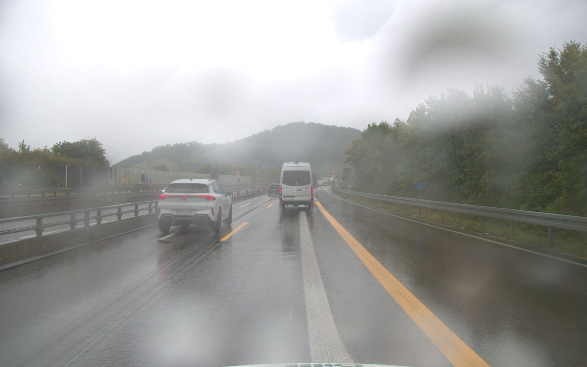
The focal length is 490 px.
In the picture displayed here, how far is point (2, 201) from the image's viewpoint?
24.3 ft

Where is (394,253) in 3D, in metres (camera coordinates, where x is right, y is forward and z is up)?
(4.61, 23.73, -3.36)

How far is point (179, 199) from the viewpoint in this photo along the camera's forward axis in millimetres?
13861

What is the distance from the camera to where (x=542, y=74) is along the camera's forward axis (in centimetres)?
1993

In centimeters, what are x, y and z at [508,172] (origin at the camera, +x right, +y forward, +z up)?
(965, 2266, 37)

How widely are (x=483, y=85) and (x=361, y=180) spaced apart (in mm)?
53017

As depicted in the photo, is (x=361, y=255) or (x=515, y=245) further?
(x=515, y=245)

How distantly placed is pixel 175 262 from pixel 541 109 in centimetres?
1590

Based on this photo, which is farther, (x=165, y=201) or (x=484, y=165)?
(x=484, y=165)

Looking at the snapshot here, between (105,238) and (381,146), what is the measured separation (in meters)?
40.5

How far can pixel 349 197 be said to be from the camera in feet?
170

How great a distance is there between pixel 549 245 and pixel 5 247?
11868 mm

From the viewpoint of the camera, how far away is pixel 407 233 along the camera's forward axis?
77.4 feet

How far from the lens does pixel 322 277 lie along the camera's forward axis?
8.03m

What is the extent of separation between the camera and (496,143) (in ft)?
78.6

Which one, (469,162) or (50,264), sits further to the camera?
(469,162)

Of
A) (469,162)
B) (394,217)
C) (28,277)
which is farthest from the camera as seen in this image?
(469,162)

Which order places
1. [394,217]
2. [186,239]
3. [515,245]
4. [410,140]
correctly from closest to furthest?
[515,245] < [186,239] < [394,217] < [410,140]

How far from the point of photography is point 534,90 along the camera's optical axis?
65.3ft

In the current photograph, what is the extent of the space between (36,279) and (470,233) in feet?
38.2

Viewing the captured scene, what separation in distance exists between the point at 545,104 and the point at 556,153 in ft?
7.69

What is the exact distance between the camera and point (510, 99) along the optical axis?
2477cm

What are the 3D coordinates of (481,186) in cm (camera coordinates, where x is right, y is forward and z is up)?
(928, 2505, -29)
